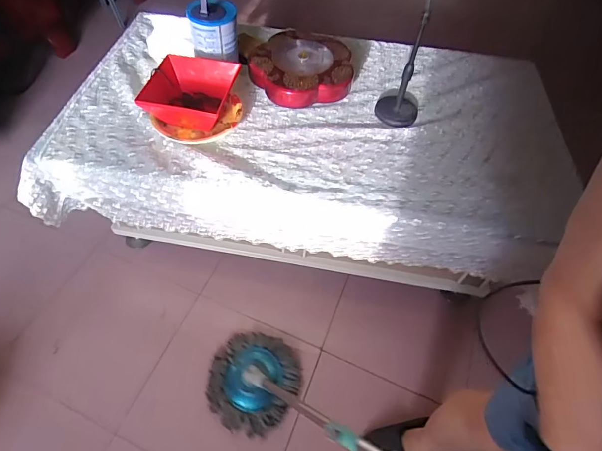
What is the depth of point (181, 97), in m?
0.95
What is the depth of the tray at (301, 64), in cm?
109.3
